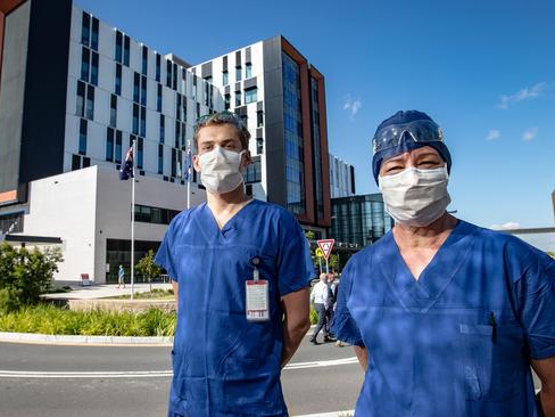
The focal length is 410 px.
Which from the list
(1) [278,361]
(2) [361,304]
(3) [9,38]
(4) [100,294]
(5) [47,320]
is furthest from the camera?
(3) [9,38]

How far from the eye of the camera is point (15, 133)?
39.4 m

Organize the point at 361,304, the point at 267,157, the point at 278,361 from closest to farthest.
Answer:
the point at 361,304, the point at 278,361, the point at 267,157

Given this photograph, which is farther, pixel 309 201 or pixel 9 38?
pixel 309 201

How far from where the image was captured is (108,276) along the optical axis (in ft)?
113

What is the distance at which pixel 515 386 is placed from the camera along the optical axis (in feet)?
4.56

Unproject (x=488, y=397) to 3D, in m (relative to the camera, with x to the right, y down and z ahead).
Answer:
(0.70, 0.63, 1.37)

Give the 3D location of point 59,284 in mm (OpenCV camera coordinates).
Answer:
(-17923, 6224, 33167)

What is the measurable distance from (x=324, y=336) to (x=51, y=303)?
1047 centimetres

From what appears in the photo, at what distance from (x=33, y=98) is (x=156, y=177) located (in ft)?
47.5

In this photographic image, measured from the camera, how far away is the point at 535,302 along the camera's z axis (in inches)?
53.9

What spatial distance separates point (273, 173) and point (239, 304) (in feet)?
174

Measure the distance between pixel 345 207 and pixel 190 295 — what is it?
71.4 m

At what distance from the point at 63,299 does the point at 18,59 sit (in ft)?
115

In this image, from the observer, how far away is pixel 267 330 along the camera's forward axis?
206cm

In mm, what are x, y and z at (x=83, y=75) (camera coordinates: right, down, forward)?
(-20339, -13887, 42316)

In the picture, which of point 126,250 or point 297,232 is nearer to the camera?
point 297,232

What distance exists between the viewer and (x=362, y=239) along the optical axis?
7001cm

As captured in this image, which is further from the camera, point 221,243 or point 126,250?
point 126,250

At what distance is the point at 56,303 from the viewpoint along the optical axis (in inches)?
622

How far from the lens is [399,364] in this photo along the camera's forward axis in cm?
150

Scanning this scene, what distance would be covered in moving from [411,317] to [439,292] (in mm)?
137

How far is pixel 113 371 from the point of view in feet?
24.3
